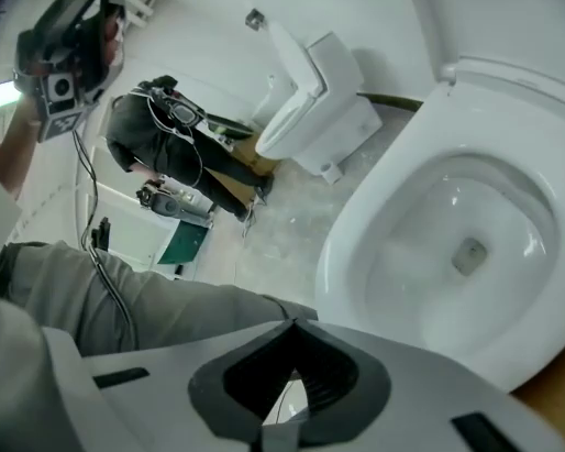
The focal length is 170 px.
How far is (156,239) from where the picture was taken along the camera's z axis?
115.07 inches

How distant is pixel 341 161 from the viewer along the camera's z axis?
3.230 ft

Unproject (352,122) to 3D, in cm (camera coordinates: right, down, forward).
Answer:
(38.9, -60.4, 83.6)

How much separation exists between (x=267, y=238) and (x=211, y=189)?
25.77 inches

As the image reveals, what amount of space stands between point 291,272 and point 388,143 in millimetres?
907

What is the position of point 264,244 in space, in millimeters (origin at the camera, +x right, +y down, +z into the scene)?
(-138, 140, 1245)

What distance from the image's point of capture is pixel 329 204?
92.1 cm

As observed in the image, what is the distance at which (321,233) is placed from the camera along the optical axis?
876 millimetres

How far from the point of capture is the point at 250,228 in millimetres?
1534

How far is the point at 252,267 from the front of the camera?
48.97 inches

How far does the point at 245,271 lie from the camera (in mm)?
1304

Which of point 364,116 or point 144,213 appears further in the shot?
point 144,213

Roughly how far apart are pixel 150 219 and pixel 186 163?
245.2 centimetres

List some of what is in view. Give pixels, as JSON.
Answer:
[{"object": "toilet seat", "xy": [380, 212]}]

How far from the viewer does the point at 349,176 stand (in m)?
0.894

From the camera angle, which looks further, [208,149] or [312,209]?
[208,149]

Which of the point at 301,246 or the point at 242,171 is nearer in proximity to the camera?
the point at 301,246

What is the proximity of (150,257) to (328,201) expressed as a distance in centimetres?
364.8
